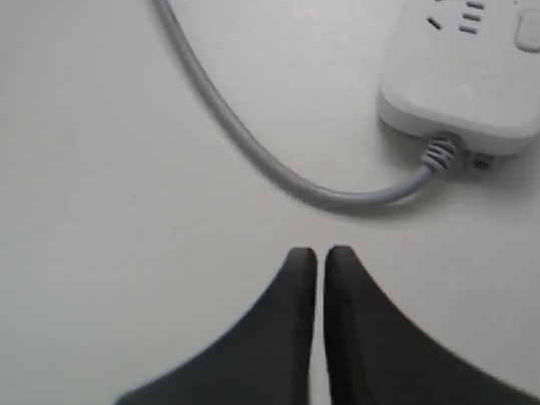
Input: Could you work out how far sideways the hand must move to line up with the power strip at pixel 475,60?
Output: 0.064 meters right to line up with the power strip at pixel 475,60.
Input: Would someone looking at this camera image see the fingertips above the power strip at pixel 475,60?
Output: No.
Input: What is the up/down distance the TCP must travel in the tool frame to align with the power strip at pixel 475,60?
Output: 0.042 meters up.
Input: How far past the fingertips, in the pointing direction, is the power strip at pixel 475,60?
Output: 0.110 meters along the approach axis.
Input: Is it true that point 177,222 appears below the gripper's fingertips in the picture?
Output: No.
